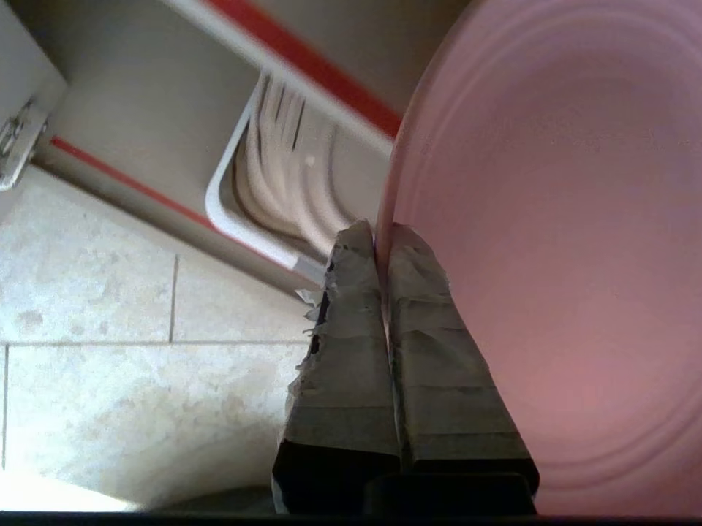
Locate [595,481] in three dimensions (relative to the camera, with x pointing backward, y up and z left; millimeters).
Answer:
(-182, -84, -94)

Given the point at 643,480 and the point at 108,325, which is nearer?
the point at 643,480

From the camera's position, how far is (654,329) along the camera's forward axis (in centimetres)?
19.4

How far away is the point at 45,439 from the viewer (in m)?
0.58

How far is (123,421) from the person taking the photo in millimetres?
613

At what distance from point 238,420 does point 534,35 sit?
0.64 m

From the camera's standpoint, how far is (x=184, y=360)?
2.086ft

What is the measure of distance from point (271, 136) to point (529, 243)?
0.16m

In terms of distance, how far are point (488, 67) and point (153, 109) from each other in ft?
1.49

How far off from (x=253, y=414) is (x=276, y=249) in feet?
1.29

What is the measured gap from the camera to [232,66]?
20.88 inches

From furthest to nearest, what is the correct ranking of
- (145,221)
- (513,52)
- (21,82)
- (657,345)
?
(145,221) > (21,82) > (657,345) > (513,52)

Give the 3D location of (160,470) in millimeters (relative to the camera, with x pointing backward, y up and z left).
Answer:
(-641, -286, 262)

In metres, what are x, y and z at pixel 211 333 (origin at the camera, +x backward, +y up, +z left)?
(-0.646, -0.097, 0.190)

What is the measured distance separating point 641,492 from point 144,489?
0.64m

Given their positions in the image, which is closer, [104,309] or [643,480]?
[643,480]

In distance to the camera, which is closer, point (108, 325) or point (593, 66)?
point (593, 66)

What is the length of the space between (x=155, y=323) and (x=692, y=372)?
57.7 centimetres

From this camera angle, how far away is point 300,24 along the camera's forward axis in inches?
5.77

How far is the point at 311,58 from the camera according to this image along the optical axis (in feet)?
0.49

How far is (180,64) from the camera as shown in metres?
0.51

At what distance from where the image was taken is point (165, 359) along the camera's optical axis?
626mm

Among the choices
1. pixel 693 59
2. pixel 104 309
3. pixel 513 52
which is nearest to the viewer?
pixel 513 52
